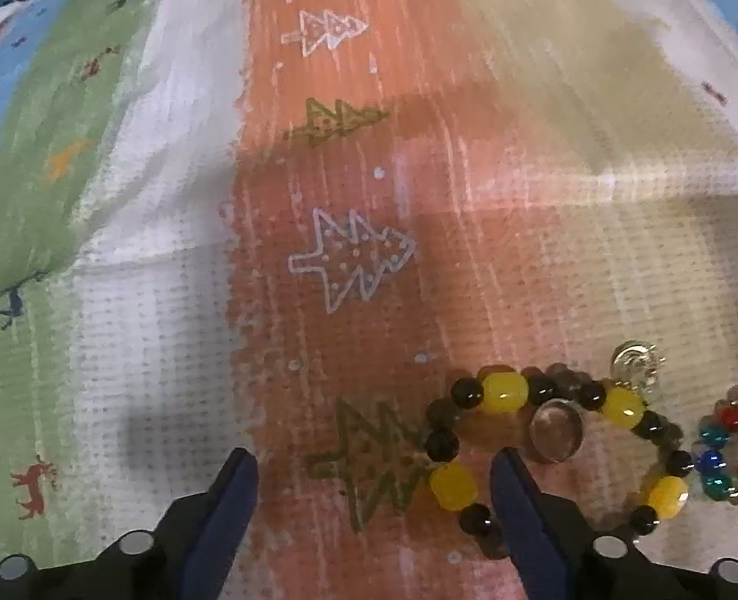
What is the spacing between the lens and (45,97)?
0.701 feet

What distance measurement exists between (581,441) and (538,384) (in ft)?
0.075

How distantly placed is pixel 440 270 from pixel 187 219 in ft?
0.308

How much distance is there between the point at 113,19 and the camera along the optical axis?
9.22 inches

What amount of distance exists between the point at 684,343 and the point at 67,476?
0.737ft

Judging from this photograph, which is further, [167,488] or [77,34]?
[77,34]

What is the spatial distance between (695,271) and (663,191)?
0.113 ft

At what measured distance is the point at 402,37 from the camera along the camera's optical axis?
0.622 feet

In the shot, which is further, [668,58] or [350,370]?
[668,58]

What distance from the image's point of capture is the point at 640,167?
0.151 m

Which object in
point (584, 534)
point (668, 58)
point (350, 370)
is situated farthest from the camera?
point (668, 58)

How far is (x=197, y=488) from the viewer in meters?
0.123

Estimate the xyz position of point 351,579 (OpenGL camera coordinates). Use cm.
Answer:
(-0.5, -7.8, -10.9)

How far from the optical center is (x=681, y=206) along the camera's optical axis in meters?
0.145

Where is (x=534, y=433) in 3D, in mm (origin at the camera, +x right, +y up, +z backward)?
(50, -39, -124)

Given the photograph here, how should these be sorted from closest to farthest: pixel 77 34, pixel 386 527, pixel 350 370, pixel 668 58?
1. pixel 386 527
2. pixel 350 370
3. pixel 668 58
4. pixel 77 34

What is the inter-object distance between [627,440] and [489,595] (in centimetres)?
6.5

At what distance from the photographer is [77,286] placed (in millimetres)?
152

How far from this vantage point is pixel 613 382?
0.128m

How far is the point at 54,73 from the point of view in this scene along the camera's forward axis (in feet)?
0.730

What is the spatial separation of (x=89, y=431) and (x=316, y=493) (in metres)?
0.085

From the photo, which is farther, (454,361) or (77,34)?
(77,34)

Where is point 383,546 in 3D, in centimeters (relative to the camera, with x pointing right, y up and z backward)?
(0.4, -6.9, -11.3)
